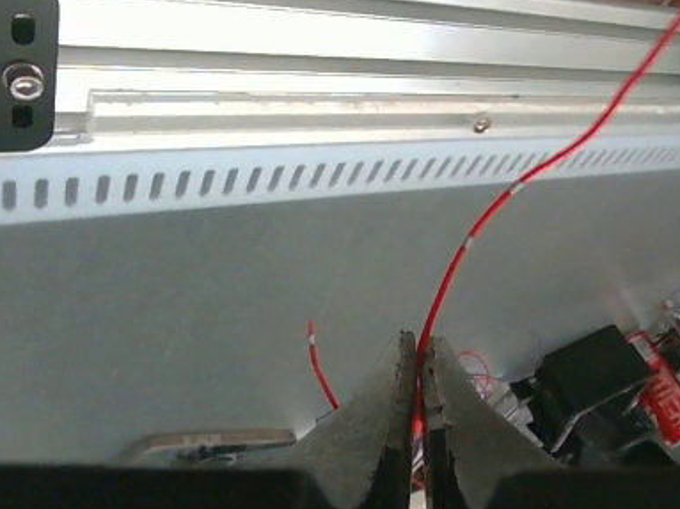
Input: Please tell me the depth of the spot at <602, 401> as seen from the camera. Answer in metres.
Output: 0.738 metres
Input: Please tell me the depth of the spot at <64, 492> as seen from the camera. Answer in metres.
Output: 0.035 metres
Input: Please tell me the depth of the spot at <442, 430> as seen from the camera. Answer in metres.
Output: 0.087 metres
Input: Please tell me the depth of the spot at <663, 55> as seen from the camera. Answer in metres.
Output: 0.382 metres
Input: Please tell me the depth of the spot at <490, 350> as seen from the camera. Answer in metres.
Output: 0.687 metres
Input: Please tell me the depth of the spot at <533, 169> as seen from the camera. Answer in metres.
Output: 0.381 metres
